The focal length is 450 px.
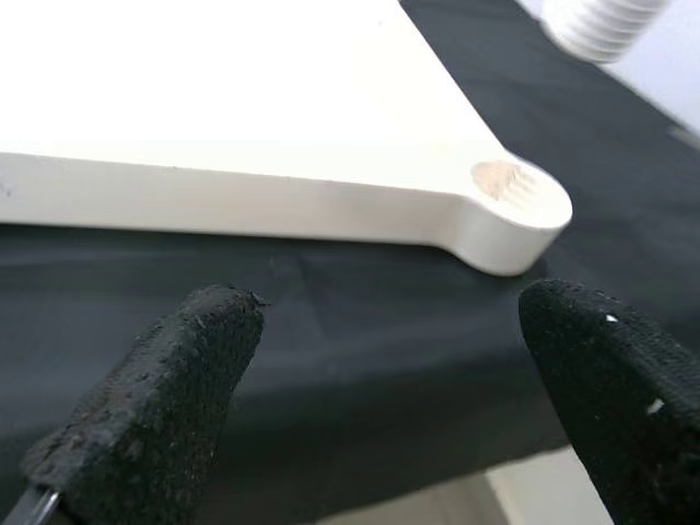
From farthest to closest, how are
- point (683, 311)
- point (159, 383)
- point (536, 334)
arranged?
point (683, 311), point (536, 334), point (159, 383)

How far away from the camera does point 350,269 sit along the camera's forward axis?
21.0 centimetres

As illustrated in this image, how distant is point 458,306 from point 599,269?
0.095 meters

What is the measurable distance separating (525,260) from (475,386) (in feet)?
0.225

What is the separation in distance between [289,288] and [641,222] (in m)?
0.242

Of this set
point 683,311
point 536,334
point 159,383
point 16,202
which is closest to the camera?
point 159,383

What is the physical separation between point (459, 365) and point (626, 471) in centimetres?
12.9

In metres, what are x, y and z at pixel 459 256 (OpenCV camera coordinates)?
(0.056, -0.005, 0.230)

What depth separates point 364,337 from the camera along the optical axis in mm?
189

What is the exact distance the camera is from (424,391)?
0.618 ft

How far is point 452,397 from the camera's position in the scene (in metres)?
0.197

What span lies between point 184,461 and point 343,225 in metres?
0.153

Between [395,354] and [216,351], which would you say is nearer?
[216,351]

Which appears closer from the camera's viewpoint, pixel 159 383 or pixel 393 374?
pixel 159 383

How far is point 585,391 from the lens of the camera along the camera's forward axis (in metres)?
0.077

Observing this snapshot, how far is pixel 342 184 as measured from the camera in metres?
0.196

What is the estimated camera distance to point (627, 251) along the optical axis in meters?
0.264

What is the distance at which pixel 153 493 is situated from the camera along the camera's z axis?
62 mm

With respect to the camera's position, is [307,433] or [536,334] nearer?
[536,334]

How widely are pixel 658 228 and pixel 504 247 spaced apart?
153 millimetres

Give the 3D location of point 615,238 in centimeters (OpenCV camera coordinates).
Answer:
(16.1, -1.7, 27.0)

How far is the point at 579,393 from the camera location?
0.259 ft

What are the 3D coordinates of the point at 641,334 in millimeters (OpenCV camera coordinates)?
(47, 11, 72)
